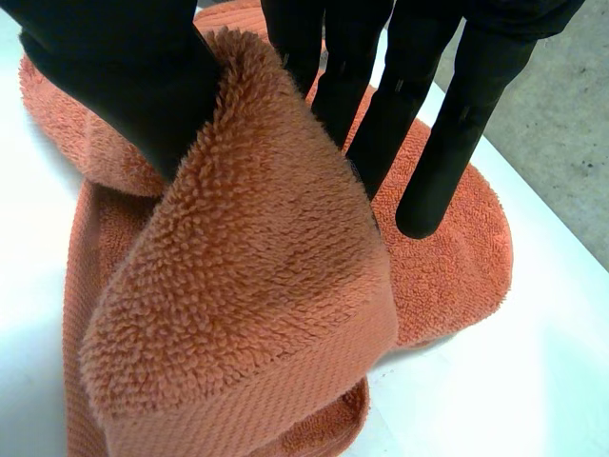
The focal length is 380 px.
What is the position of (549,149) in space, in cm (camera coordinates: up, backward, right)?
(11.7, -56.9, 38.1)

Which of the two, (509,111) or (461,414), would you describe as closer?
(461,414)

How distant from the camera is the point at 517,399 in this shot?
0.819ft

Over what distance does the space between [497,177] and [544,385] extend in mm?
360

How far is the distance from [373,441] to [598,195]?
55.2 cm

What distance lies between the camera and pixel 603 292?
0.478m

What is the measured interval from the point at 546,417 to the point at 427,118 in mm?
447

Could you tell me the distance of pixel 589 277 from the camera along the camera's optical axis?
486 millimetres

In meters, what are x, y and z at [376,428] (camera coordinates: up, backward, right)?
(-0.103, -0.188, 0.038)

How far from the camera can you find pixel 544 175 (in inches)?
22.84

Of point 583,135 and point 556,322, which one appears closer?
point 556,322

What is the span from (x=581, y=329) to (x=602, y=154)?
0.982 feet

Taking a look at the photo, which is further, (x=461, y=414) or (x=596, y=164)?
(x=596, y=164)

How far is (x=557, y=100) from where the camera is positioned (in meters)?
0.553

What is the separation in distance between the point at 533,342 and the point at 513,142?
0.409 meters

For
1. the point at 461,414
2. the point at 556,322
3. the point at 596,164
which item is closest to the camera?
the point at 461,414

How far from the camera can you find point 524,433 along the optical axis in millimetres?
234

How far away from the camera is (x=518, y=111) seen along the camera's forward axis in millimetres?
591

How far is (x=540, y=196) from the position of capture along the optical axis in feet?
1.924

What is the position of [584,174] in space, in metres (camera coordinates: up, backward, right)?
(0.074, -0.545, 0.416)

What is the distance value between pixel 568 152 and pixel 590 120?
5.0 centimetres

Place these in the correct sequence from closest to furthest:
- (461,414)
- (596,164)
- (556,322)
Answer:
1. (461,414)
2. (556,322)
3. (596,164)

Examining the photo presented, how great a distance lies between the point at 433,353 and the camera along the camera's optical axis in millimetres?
237
